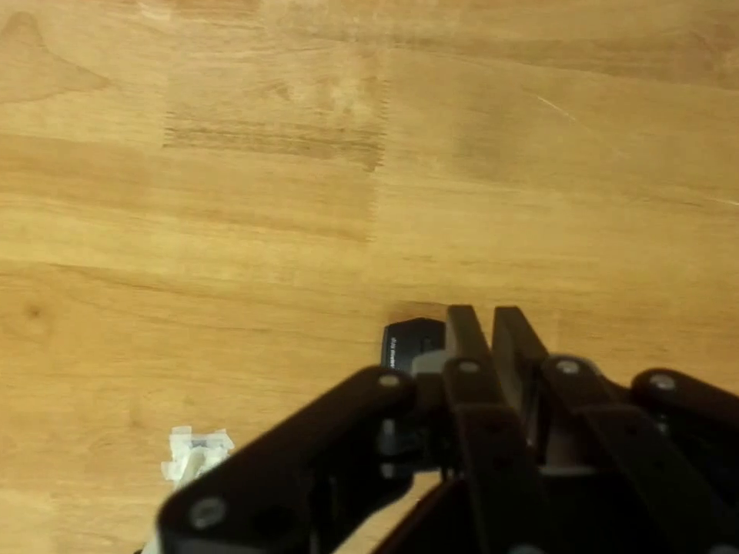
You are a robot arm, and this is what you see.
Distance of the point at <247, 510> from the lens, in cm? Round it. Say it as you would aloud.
Nine centimetres
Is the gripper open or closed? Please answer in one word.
Closed
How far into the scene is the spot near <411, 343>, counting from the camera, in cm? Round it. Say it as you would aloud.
Thirty-six centimetres
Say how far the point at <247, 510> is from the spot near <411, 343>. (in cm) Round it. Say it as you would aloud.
Twenty-eight centimetres
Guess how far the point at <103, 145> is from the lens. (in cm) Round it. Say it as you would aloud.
Thirty-five centimetres
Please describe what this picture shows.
The picture shows a dark robotic gripper above a light brown wood-grain surface, with a small black object partly hidden behind the gripper and some white material near the lower left.
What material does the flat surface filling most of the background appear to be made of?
The surface appears to be made of wood.
